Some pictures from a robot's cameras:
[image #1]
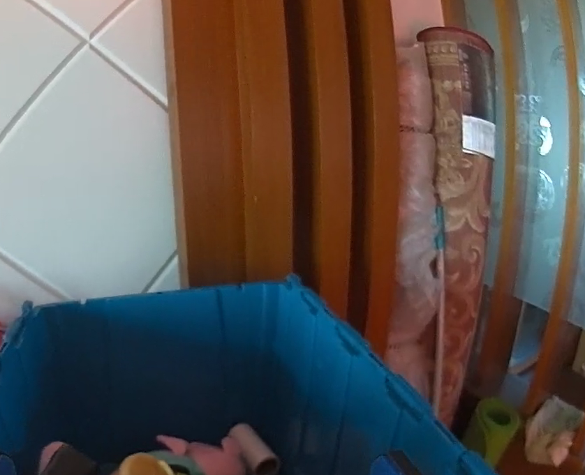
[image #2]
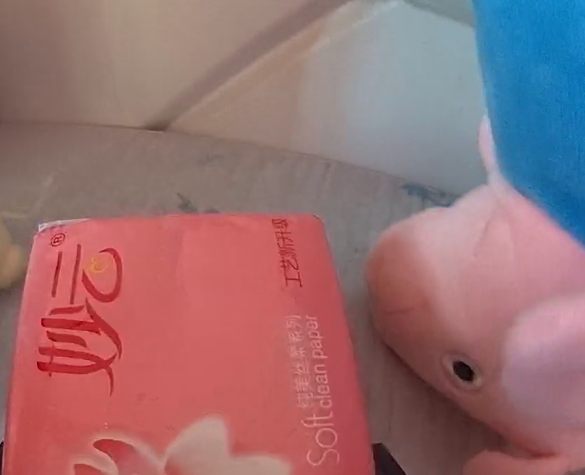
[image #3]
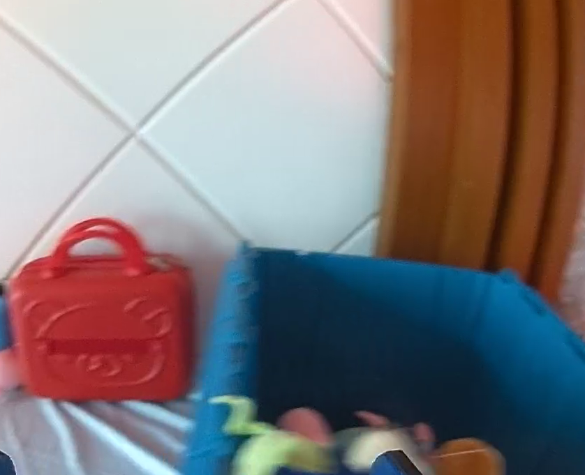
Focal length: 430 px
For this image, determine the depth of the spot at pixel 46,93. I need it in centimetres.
59.8
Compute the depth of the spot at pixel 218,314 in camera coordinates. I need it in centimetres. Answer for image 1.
60.7
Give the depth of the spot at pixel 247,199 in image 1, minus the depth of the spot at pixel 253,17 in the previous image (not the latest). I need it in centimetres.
62.2
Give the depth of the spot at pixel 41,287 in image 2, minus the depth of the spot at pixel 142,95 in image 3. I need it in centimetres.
-55.9
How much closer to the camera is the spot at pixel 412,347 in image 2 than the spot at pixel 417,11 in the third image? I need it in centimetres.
49.3
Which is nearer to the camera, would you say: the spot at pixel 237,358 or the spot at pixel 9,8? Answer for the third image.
spot at pixel 237,358
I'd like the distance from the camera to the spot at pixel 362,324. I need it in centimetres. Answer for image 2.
15.4
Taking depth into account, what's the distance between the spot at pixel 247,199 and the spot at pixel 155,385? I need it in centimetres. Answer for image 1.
36.4
